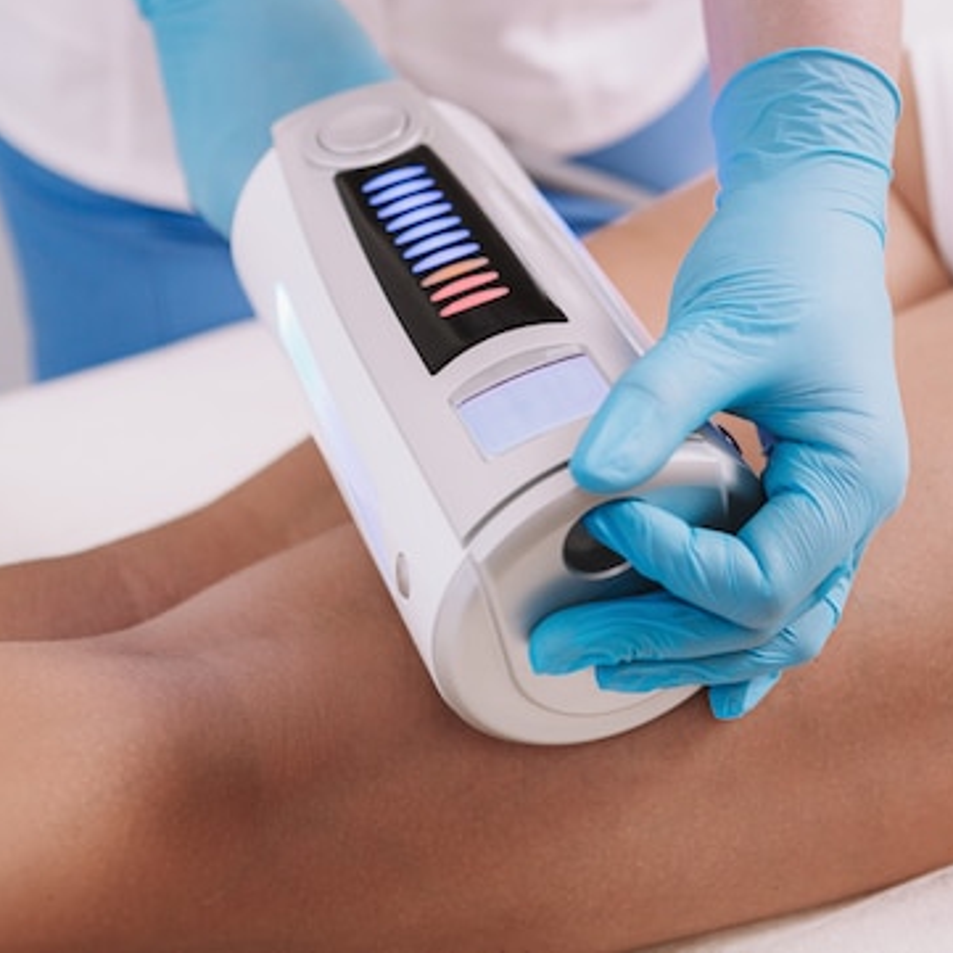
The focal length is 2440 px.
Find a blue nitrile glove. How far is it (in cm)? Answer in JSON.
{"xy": [769, 370], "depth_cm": 68.1}
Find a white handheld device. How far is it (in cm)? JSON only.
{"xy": [460, 389], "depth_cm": 64.9}
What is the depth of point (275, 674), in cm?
69.5
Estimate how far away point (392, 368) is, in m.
0.66
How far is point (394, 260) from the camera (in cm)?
68.7
